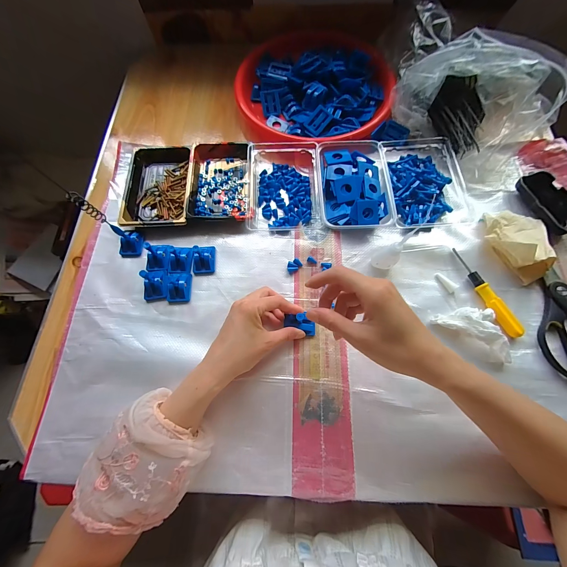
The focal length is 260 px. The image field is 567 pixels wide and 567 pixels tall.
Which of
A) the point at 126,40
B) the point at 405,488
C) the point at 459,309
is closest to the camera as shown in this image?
the point at 405,488

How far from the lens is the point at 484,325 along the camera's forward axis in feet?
1.111

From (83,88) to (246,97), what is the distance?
1150mm

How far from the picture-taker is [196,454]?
28.1 cm

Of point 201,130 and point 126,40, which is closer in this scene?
point 201,130

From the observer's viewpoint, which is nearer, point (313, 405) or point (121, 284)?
point (313, 405)

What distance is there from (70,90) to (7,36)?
218 mm

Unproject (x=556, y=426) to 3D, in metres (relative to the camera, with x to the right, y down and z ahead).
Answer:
(0.260, 0.136, 0.251)

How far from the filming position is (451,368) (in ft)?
0.765

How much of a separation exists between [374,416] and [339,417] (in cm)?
4.5

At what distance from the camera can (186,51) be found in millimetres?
611

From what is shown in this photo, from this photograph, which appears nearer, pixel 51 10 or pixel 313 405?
pixel 313 405

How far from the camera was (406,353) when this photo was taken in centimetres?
23.5

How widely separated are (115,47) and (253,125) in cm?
120.9

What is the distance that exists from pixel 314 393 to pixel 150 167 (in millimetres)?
480

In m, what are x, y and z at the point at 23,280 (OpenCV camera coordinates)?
(-0.912, -0.011, 0.924)

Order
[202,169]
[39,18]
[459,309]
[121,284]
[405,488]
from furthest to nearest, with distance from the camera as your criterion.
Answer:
[39,18] > [202,169] > [121,284] > [459,309] > [405,488]

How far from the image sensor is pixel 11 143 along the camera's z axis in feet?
3.449

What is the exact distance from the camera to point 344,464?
31.8cm

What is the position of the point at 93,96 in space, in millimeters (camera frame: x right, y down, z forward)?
(-872, -857, 1206)

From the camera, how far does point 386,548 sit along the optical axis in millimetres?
305

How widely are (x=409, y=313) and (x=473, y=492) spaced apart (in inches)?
9.86

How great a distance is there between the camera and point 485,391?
0.233m
